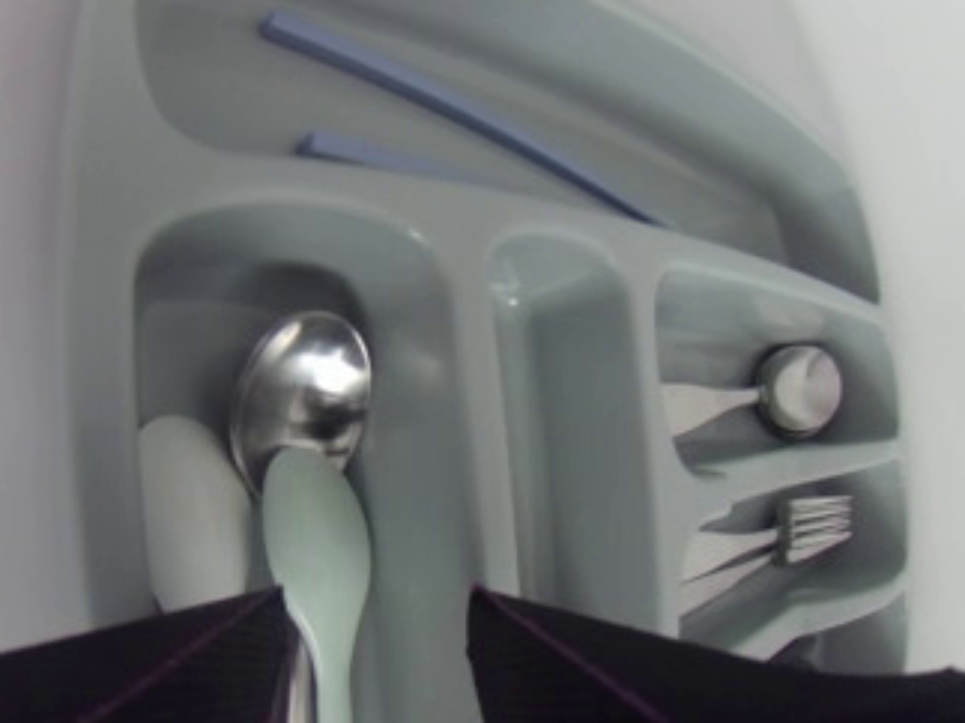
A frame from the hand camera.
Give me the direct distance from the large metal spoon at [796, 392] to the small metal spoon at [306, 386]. 9.6 in
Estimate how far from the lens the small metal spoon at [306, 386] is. 5.1 in
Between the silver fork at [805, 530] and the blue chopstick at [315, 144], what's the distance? 10.7 in
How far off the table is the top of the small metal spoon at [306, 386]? 0.9 in
